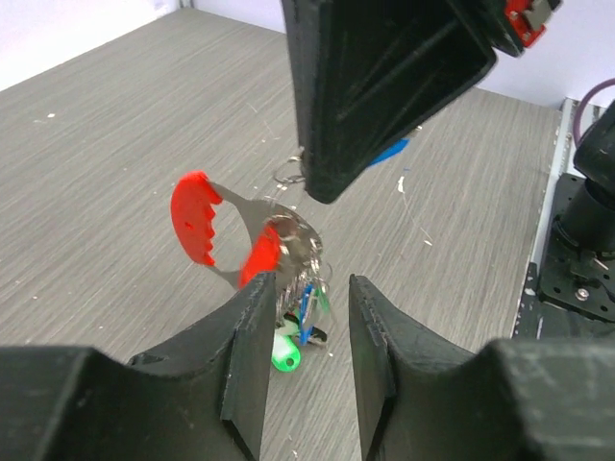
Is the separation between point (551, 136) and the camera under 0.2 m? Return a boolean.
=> False
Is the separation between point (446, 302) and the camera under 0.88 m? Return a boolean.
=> True
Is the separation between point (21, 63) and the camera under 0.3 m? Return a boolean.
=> False
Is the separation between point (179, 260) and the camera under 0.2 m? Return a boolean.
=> False
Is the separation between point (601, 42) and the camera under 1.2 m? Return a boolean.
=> True
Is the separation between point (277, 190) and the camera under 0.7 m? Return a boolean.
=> True
